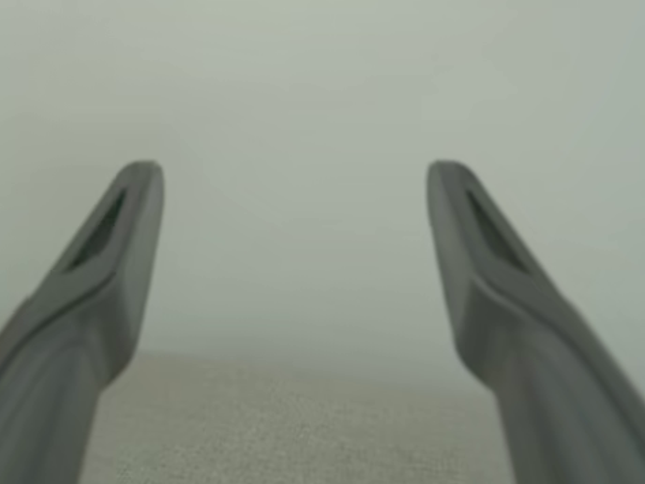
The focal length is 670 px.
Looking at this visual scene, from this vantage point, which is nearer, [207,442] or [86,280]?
[86,280]

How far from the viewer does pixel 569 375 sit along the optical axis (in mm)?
74

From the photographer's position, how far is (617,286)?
0.57 metres

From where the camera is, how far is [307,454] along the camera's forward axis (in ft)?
1.24

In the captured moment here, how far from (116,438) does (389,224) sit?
29.5 centimetres

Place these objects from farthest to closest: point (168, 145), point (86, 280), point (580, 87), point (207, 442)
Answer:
1. point (168, 145)
2. point (580, 87)
3. point (207, 442)
4. point (86, 280)

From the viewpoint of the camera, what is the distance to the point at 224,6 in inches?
21.63

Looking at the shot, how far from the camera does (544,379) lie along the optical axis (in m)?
0.07

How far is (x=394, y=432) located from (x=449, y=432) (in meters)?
0.03

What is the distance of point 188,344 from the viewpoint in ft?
2.18

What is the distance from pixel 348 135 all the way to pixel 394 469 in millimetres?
289

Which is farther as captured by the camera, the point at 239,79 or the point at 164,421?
the point at 239,79

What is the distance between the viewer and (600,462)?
0.221 ft

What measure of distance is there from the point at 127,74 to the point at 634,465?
0.59 m

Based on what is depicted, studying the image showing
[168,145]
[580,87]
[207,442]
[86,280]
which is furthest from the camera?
[168,145]

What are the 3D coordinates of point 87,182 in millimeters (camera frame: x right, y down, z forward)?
(-228, -58, 632)

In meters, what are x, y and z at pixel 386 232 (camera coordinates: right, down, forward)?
(0.055, -0.010, 0.590)

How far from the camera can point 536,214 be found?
0.56 m

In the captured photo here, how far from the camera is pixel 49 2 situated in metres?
0.58

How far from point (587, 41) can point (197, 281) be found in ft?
1.32

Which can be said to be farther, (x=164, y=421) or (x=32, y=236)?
(x=32, y=236)

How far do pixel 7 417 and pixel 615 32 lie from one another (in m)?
0.53

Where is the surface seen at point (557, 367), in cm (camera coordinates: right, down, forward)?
(2.5, 1.3, 7.5)
